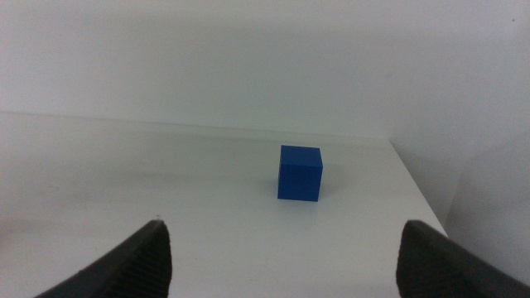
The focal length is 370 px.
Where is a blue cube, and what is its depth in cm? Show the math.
Pixel: (300, 173)
Endpoints: (298, 199), (302, 146)
Apparent size = sqrt((302 - 298)^2 + (199 - 146)^2) = 53 px
Real size ≈ 6.6 cm
Distance from the camera = focal length * real size / apparent size = 370 * 6.6 / 53 = 46.1 cm
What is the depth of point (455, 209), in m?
0.69
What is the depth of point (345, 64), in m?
0.60
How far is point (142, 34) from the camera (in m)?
0.59
